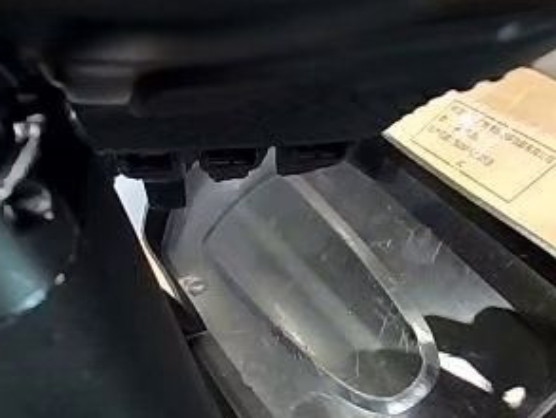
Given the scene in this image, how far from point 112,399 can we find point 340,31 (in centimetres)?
4.7

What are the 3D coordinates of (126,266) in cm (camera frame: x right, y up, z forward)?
(-1.9, -0.7, 7.0)

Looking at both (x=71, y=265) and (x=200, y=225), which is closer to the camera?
(x=71, y=265)

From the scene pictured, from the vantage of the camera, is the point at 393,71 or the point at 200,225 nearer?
the point at 393,71

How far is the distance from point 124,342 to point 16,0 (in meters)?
0.04

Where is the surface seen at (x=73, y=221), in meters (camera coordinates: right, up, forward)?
(-0.023, -0.001, 0.063)

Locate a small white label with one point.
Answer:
(500, 133)

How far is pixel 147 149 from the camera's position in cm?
7.3

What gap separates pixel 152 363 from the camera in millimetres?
71

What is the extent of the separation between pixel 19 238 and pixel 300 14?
3.6cm

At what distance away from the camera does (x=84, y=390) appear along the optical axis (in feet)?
0.21

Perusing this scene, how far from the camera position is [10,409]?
2.40 inches

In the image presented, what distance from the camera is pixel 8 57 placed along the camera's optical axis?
56 mm

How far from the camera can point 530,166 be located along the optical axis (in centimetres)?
27.7

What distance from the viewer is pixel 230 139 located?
7.4cm

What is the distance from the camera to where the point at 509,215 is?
10.80 inches

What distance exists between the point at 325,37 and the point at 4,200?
0.118 ft

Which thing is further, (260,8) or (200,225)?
(200,225)
